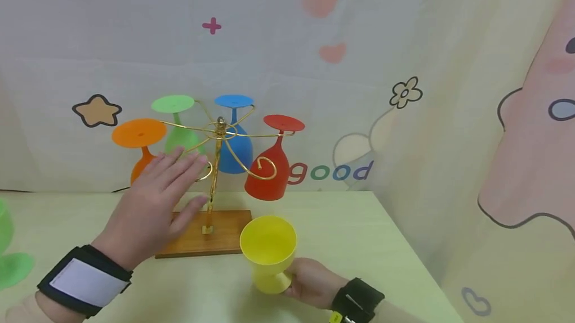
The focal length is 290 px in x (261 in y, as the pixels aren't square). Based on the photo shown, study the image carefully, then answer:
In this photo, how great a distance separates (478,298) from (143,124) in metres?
0.708

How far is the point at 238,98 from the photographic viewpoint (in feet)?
1.831

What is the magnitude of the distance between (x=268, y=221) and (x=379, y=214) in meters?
0.476

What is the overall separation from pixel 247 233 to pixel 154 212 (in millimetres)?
171

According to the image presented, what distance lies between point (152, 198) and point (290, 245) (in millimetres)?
231

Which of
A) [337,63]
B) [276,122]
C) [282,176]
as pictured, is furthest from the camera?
[337,63]

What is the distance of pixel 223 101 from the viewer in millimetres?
552

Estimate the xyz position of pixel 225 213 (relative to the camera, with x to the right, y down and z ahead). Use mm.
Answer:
(-152, 141, 699)

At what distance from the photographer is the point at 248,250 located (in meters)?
0.465

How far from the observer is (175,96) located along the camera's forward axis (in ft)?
1.646

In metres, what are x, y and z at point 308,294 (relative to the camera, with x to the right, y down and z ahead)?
(0.035, 0.247, 0.497)

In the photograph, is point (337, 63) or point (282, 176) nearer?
point (282, 176)

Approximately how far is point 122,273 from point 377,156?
2.311ft

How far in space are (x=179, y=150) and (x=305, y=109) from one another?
1.257ft

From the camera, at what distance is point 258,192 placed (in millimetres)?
574

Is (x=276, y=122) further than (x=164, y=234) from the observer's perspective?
Yes

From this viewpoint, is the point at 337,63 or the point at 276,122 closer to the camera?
the point at 276,122

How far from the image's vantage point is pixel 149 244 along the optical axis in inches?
12.64

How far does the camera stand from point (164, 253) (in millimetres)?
594

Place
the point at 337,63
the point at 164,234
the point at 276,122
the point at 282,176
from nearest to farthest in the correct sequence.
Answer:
1. the point at 164,234
2. the point at 276,122
3. the point at 282,176
4. the point at 337,63

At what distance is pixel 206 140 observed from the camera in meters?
0.445

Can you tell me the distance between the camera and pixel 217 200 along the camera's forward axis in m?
0.735

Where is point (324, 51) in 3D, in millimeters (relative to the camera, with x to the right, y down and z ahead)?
(80, -267, 620)
